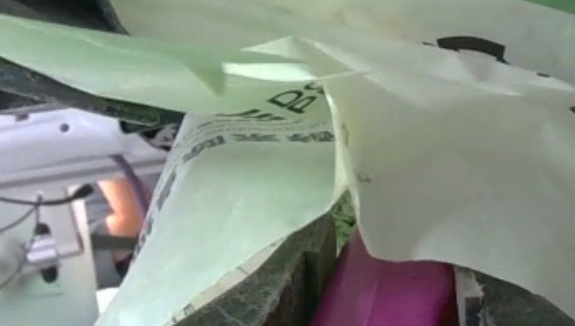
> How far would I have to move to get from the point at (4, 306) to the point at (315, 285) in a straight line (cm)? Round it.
101 cm.
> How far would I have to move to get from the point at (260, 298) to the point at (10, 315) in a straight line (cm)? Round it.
102 cm.
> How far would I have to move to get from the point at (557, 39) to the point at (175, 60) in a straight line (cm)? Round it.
12 cm.
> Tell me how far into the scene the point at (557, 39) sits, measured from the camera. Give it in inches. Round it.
8 in.
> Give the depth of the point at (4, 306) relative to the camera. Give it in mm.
1040 mm.
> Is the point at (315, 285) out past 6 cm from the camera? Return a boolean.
True
